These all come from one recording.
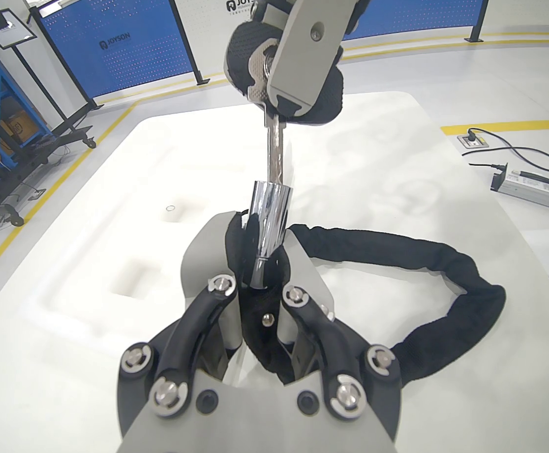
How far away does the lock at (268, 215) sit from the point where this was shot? 112 mm.
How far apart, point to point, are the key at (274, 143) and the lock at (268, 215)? 33 mm.
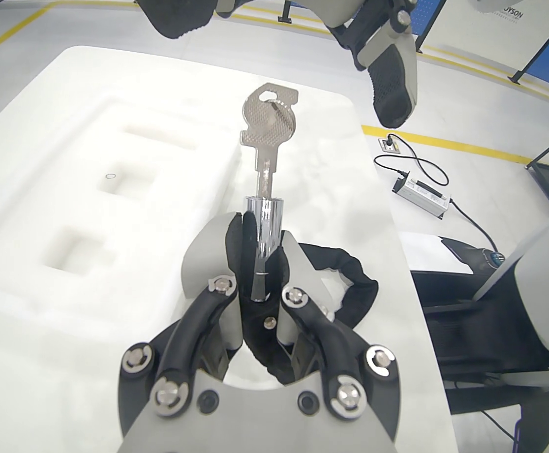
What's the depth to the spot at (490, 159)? 1689 mm.
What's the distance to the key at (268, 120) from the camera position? 110 mm.
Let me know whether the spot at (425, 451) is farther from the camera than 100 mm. Yes.
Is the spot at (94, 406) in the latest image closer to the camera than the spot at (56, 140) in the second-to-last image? Yes.
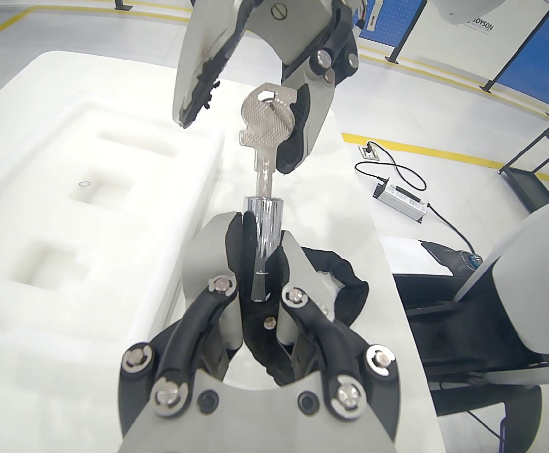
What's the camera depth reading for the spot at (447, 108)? 2323 mm.
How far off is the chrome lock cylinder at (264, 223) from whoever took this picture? 108 mm.
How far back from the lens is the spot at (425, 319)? 620 mm.
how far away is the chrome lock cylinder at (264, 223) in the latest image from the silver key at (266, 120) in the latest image 47 mm.
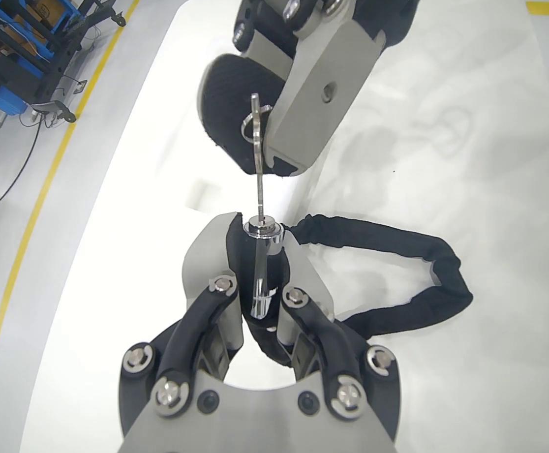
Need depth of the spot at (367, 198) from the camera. 268 mm.
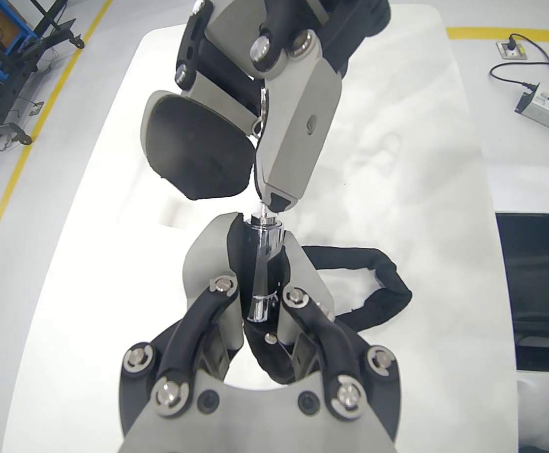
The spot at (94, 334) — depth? 278 mm.
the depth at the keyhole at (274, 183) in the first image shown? 113 mm.
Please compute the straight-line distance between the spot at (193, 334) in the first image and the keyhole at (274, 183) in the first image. 73 mm.
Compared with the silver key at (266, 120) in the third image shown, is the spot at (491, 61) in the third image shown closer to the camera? No.
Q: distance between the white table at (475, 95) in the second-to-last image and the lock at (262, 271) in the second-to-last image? 347 mm.
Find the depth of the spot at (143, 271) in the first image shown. 221 mm.
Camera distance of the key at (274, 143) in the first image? 110 mm.
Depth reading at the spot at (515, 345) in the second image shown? 493 mm.
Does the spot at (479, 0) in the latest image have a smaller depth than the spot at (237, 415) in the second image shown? No.
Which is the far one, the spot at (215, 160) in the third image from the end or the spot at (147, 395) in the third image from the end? The spot at (215, 160) in the third image from the end.
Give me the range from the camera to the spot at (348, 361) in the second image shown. 64 mm.
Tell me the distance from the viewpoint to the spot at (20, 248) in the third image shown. 181 mm.
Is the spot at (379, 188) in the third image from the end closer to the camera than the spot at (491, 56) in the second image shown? Yes.
